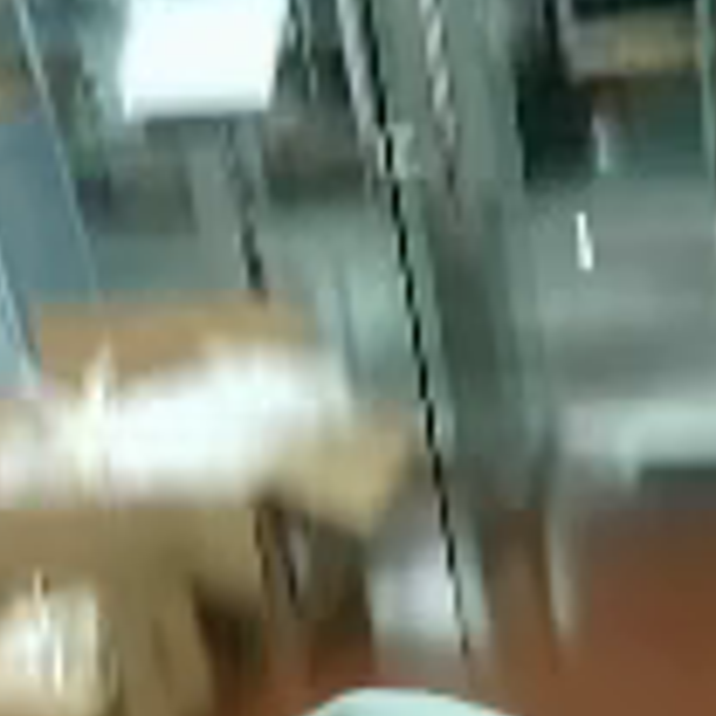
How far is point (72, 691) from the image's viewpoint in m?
2.501

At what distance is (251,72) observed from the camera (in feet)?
9.383

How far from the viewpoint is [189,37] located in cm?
286.1

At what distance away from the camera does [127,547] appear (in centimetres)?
278.9
